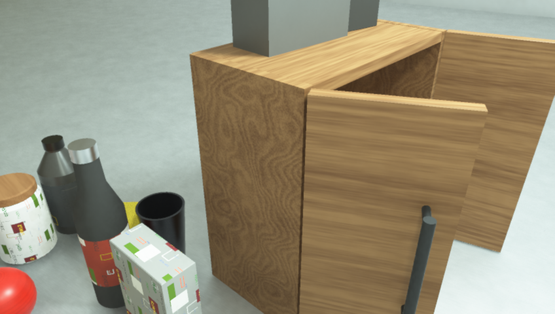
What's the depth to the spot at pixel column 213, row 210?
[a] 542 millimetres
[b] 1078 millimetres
a
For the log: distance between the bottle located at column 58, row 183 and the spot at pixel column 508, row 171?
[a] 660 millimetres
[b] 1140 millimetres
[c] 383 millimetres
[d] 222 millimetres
a
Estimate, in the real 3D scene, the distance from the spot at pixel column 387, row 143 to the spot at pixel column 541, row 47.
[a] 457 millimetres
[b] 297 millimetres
b
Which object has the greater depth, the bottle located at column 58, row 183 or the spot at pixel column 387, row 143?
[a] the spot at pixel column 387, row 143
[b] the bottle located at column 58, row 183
b
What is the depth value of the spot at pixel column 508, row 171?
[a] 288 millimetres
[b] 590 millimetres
b
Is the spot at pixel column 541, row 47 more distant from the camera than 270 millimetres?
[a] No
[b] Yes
b
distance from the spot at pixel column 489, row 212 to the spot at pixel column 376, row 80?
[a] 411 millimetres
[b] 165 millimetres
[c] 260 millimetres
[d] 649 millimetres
c
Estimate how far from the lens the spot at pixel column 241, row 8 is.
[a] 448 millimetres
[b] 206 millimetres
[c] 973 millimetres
a
